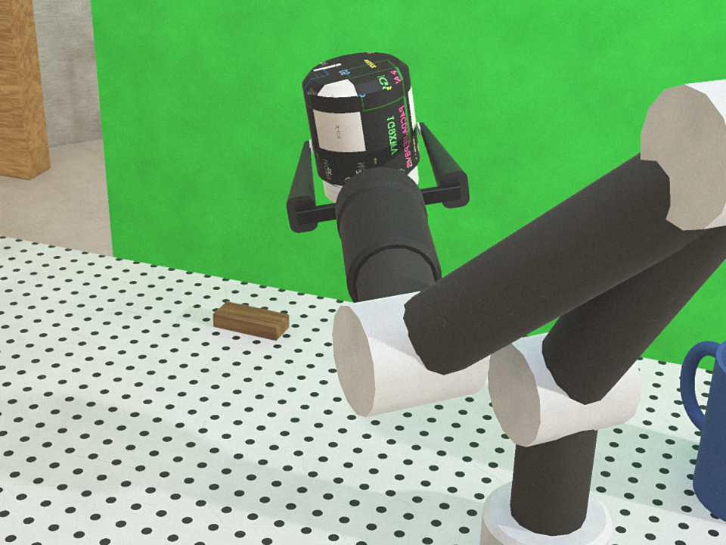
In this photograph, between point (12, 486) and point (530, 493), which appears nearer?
point (530, 493)

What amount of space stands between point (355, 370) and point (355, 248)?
0.097 m

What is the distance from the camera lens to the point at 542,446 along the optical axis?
1.999 feet

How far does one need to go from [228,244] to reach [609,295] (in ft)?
2.688

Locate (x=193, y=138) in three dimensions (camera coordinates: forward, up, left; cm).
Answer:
(124.7, 15.0, 18.9)

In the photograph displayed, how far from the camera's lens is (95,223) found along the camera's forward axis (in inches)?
109.43

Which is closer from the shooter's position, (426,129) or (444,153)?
(444,153)

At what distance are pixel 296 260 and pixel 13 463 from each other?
0.565 m

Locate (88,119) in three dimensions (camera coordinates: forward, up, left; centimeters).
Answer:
(329.0, 45.0, 81.1)

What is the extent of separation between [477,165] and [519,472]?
559 millimetres

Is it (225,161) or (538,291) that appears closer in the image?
(538,291)

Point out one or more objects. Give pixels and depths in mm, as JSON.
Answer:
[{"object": "jar", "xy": [361, 117], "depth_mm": 788}]

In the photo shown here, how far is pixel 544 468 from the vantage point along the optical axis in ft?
2.016

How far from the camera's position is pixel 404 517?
0.700 meters

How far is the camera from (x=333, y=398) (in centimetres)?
82.2

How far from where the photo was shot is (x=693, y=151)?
16.98 inches

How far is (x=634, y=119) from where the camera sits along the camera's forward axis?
1066 mm

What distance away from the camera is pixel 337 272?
125.5cm
